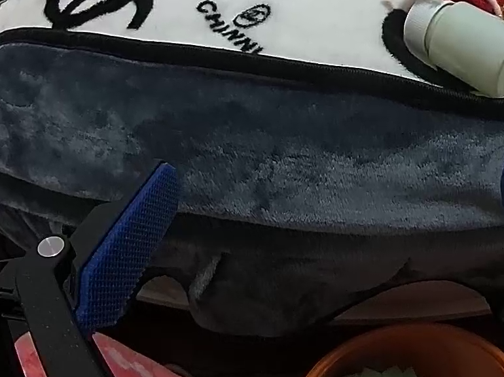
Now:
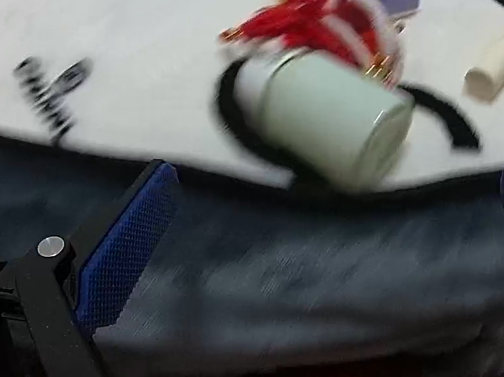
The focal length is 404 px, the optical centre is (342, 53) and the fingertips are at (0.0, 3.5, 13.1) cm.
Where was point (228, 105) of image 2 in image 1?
[395, 38]
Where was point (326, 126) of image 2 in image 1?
[475, 49]
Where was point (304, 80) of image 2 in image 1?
[458, 18]
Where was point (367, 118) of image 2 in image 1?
out of view
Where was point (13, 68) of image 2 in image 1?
[193, 7]
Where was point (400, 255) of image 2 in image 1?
out of view
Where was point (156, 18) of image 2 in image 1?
out of view
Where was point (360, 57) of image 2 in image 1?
[494, 7]
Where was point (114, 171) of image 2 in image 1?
[313, 78]
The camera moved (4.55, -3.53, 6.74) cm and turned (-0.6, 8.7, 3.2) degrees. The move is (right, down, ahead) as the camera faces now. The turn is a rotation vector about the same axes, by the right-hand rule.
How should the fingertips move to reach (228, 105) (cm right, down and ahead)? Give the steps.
Match in image 1: (395, 38)
Lens distortion: small
Corrected for the turn = (395, 38) rotated by (0.6, -8.7, -3.2) degrees = (332, 33)
Parallax in x = 332 - 228 = 104 px
Pixels from centre = 332 - 342 = -10 px
Depth = (focal length × move right - pixels from centre × move ahead) / parallax = (404 × 4.55 - (-10) × 6.74) / 104 = (1838.2 - (-67.4)) / 104 = 1905.6 / 104 = 18.3 cm
Right of the camera ≈ -5.4 cm
Down from the camera ≈ 2.5 cm
Offset = (right, down, depth) - fingertips = (-5.4, 2.5, 18.3) - (0.0, 3.5, 13.1) = (-5.4, -1.0, 5.2) cm
Between the fingers? no
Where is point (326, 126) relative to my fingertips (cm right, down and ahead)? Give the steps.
Match in image 1: (475, 49)
Lens distortion: small
Corrected for the turn = (475, 49) rotated by (0.6, -8.7, -3.2) degrees = (409, 40)
Parallax in y = 40 - 126 = -86 px
Pixels from centre = 40 - 53 = -13 px
Depth = (focal length × move down - pixels from centre × move ahead) / parallax = (404 × (-3.53) - (-13) × 6.74) / (-86) = (-1426.12 - (-87.62)) / (-86) = -1338.5 / (-86) = 15.6 cm
Right of the camera = (x - centre x) × depth / focal length = (326 - 342) × 15.6 / 404 = -0.6 cm
Down from the camera = (y - centre y) × depth / focal length = (126 - 53) × 15.6 / 404 = 2.8 cm
Offset = (right, down, depth) - fingertips = (-0.6, 2.8, 15.6) - (0.0, 3.5, 13.1) = (-0.6, -0.7, 2.5) cm
Between the fingers? no
